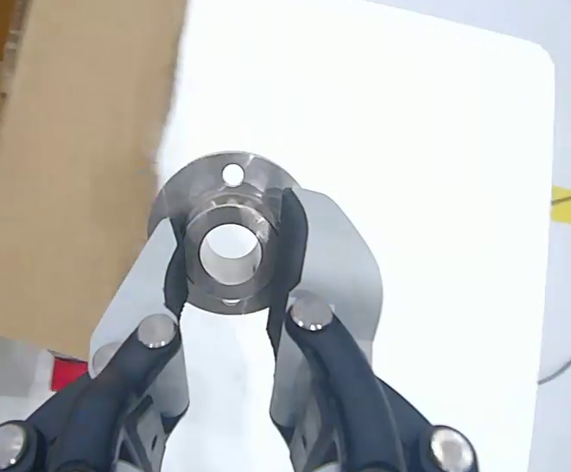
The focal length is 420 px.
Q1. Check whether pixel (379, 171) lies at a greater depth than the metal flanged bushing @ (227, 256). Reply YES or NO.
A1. YES

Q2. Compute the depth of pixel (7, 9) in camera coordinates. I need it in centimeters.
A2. Maybe 28.3 cm.

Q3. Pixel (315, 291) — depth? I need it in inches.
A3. 3.7 in or so.

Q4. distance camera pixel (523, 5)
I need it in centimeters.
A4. 122.3 cm from the camera.

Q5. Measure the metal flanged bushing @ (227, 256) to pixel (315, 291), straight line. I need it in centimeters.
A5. I get 4.3 cm.

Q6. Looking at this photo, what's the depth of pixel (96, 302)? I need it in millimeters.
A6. Around 203 mm.

